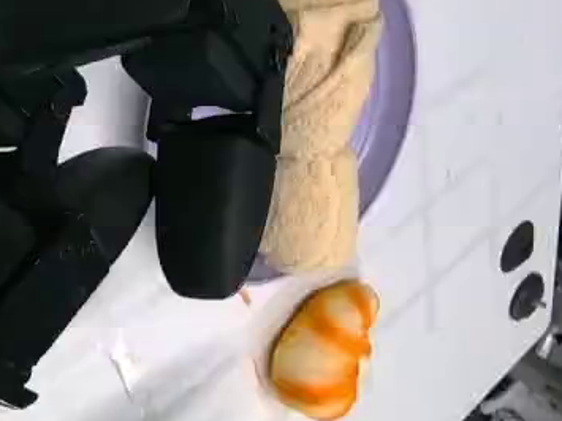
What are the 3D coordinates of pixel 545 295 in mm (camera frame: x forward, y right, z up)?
(724, 285, -92)

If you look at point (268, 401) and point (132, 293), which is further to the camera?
point (268, 401)

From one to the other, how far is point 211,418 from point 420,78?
0.273m

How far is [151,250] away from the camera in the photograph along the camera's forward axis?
1.101ft

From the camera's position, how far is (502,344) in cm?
70.4

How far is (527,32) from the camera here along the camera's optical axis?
516 millimetres

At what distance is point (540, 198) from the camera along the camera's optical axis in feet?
2.103

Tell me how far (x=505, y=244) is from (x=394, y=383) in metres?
0.172

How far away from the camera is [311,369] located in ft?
1.392

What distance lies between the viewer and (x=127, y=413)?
36.5cm

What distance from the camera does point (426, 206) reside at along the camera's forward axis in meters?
0.508

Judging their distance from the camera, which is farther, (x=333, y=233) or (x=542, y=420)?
(x=542, y=420)

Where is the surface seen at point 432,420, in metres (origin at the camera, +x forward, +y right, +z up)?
(0.656, 0.149, -0.209)

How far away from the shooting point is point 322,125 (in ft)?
1.016

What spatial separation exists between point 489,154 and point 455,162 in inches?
1.96

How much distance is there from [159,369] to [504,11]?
1.183ft

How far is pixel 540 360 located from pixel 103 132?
1.103 meters

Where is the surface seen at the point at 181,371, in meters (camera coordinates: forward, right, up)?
(0.385, -0.062, -0.099)

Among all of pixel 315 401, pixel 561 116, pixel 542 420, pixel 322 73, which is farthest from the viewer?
pixel 542 420

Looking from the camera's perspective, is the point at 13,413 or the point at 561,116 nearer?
the point at 13,413

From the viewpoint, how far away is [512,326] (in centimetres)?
70.2

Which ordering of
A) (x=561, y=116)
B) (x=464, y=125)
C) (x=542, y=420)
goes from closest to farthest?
1. (x=464, y=125)
2. (x=561, y=116)
3. (x=542, y=420)

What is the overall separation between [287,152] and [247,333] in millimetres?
151
